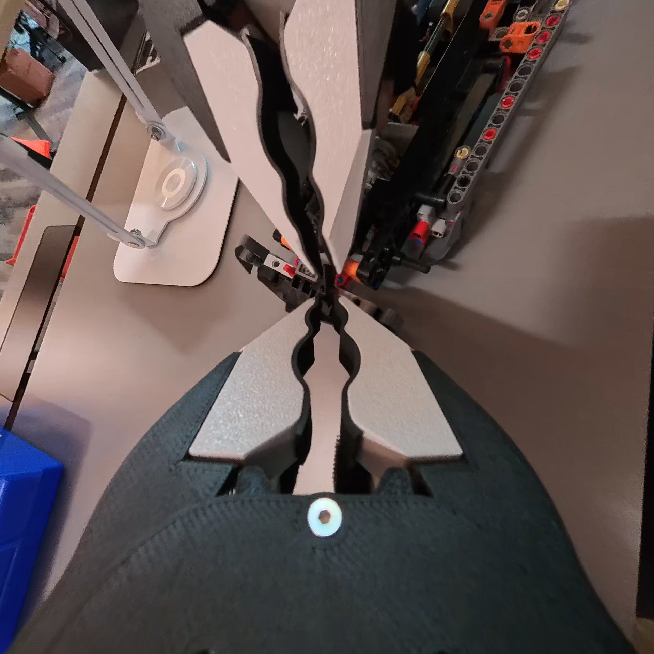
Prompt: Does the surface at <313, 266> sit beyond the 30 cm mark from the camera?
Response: No

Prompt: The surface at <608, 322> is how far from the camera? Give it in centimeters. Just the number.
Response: 14.2

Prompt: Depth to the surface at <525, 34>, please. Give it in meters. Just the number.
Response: 0.134

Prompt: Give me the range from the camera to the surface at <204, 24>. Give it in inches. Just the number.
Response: 3.8

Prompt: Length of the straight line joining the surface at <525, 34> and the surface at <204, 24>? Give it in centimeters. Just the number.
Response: 15.0

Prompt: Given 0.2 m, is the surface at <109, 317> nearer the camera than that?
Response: No

